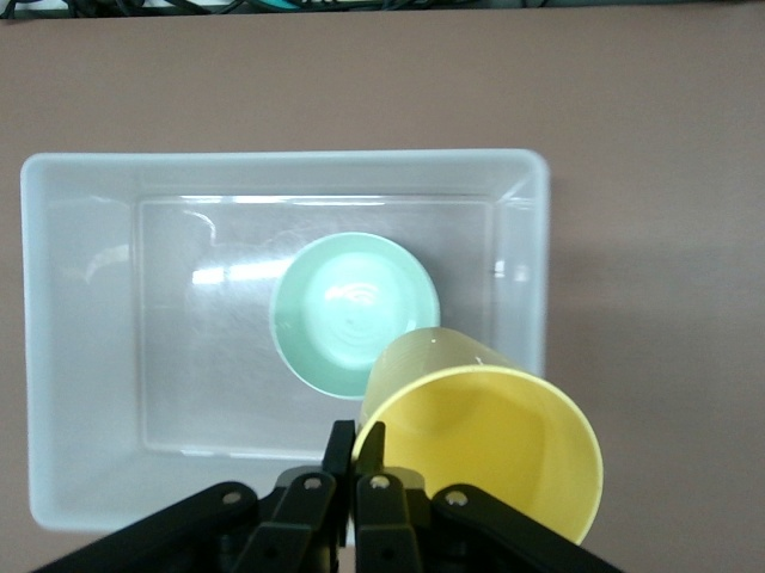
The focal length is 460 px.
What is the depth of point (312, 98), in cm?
37.1
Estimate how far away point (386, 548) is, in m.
0.09
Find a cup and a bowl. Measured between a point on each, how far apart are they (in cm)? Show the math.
Cup: pixel (478, 443), depth ≈ 20.7 cm
Bowl: pixel (341, 310), depth ≈ 37.8 cm
Gap across the image ≈ 9.4 cm
Depth gap = 37.8 - 20.7 = 17.1 cm
Distance = sqrt(gap across the image^2 + depth gap^2) = sqrt(9.4^2 + 17.1^2) = 19.5 cm
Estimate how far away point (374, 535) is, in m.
0.09
